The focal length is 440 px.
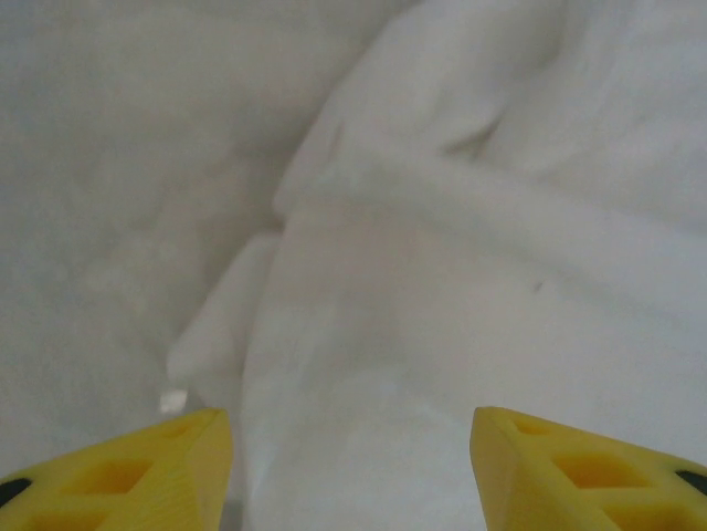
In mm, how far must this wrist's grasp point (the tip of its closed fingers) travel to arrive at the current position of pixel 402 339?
65

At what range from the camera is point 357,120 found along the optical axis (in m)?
0.13

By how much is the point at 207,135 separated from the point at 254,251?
0.124 feet

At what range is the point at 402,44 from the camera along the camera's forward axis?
0.13 meters

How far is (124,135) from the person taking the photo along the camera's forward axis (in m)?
0.12

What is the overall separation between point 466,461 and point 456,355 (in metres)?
0.05

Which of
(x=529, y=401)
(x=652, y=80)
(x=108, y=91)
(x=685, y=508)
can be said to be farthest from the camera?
(x=529, y=401)

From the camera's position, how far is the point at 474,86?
0.14m

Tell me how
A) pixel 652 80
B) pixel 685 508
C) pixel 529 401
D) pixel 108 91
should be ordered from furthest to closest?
pixel 529 401, pixel 652 80, pixel 108 91, pixel 685 508

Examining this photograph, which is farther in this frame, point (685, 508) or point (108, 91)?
point (108, 91)

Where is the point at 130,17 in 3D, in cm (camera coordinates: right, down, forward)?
(-5.9, -6.9, 11.8)

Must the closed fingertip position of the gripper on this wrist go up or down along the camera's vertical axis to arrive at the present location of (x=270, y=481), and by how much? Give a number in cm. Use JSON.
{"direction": "down", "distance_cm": 4.4}

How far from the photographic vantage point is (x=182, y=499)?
0.226 ft

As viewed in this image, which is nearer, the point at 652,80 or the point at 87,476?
the point at 87,476

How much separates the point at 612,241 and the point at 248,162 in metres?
0.13

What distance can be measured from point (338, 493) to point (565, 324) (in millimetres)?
108

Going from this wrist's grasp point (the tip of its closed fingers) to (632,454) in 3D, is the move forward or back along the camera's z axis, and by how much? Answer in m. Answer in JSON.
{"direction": "back", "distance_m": 0.024}

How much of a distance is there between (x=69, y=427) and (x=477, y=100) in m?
0.17

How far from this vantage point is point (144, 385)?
0.15m

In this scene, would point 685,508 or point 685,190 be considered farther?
point 685,190

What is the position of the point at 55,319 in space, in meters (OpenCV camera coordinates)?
(-0.092, 0.017, 0.136)

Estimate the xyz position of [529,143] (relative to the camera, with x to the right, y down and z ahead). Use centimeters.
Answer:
(6.0, -4.1, 14.2)

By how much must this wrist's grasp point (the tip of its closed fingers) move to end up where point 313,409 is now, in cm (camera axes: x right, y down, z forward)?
(-1.3, 1.6, 6.3)

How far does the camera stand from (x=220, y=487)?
87mm

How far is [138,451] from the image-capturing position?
72mm

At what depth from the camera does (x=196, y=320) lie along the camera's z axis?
0.467ft
